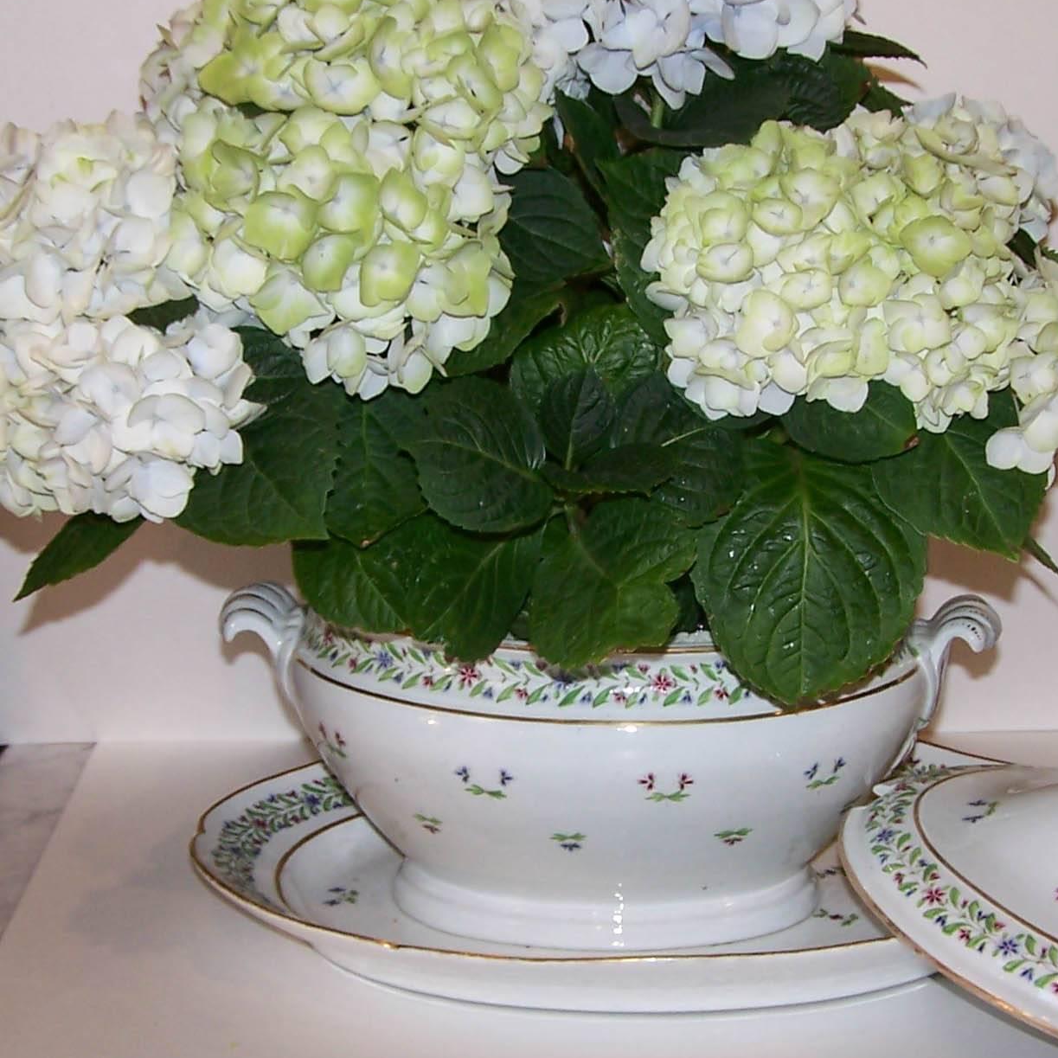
Q: real length of the tureen pedestal foot at 603,917?
a. 18.5 cm b. 33.4 cm
A: a.
Q: What's the depth to the tureen pedestal foot at 603,917?
a. 114.2 cm b. 161.8 cm c. 229.3 cm d. 325.0 cm
A: a.
Q: Camera-to-cream hydrangea bloom at 356,134 range?
a. 50.9 cm b. 100.0 cm
A: b.
